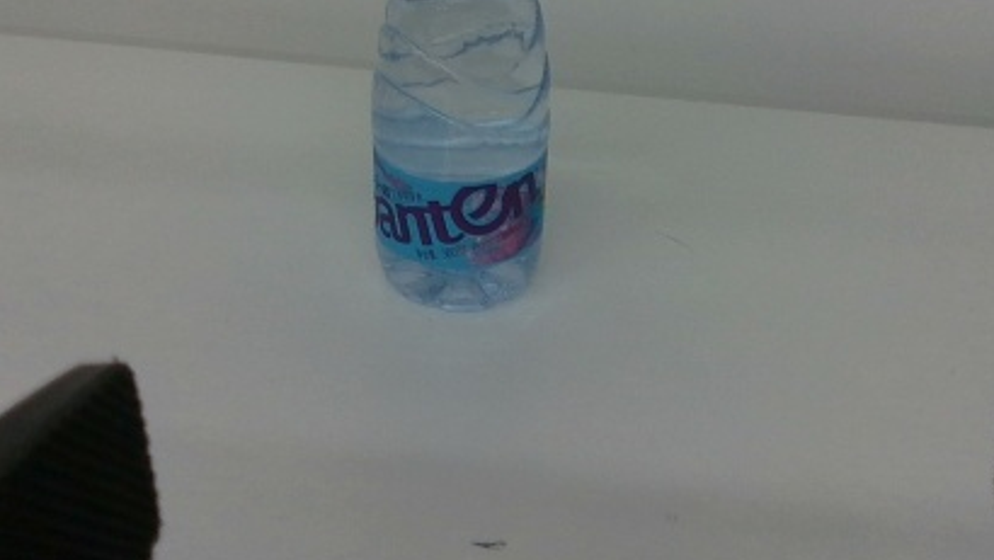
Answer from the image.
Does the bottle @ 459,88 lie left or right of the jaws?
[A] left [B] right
[A] left
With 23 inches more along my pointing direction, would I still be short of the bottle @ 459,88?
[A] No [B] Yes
[A] No
